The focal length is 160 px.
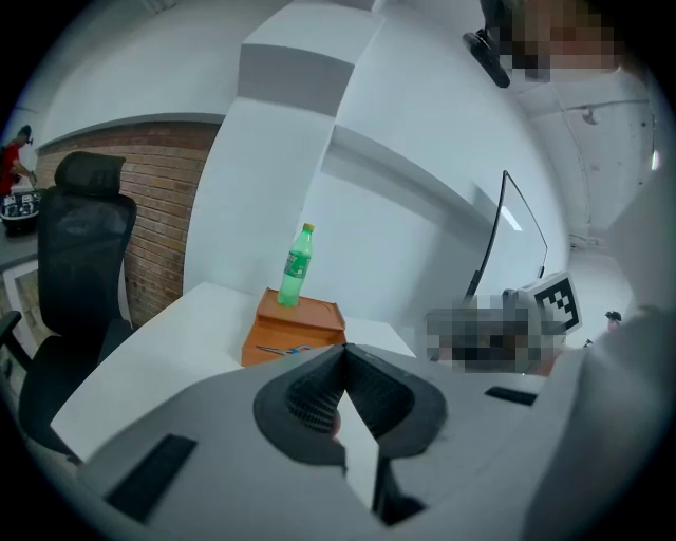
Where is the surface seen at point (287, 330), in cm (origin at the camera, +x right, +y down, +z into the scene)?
(-14.4, 17.1, 41.0)

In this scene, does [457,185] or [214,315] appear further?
[457,185]

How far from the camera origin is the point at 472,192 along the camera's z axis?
2.187 feet

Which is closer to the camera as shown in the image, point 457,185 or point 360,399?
point 360,399

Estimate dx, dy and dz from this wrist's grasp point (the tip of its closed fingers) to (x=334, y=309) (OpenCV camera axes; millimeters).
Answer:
(-27, 85, 418)

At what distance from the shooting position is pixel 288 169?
47.8 centimetres

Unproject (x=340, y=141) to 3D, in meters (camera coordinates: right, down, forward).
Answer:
(0.002, -0.562, 0.594)

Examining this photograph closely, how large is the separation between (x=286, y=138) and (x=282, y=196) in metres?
0.209

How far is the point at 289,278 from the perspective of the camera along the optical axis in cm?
41.5

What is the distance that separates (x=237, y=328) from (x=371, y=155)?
33.65 inches

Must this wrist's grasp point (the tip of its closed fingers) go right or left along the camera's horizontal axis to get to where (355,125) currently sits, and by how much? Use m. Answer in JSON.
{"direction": "right", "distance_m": 0.051}

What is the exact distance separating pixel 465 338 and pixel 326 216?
26.89 inches

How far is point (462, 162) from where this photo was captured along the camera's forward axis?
612 mm

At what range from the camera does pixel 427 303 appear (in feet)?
3.194

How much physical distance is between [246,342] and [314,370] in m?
0.289

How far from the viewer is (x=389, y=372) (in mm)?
64

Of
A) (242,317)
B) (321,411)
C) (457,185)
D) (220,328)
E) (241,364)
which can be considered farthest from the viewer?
(457,185)

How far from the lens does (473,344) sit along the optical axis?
14.3cm

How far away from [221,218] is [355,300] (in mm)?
724

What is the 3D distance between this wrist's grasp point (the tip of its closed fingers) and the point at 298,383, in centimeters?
5.8

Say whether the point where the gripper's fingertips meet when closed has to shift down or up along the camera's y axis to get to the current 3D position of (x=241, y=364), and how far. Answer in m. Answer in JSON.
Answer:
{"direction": "down", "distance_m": 0.142}

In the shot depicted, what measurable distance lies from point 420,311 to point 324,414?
3.541ft

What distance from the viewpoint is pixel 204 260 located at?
0.492 metres

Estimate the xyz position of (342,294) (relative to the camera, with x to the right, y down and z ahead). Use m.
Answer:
(0.014, 0.138, 0.830)

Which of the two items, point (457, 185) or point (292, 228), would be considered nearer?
point (292, 228)

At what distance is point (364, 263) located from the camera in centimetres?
81.1

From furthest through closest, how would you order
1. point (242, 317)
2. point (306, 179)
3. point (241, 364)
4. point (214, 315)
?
1. point (306, 179)
2. point (242, 317)
3. point (214, 315)
4. point (241, 364)
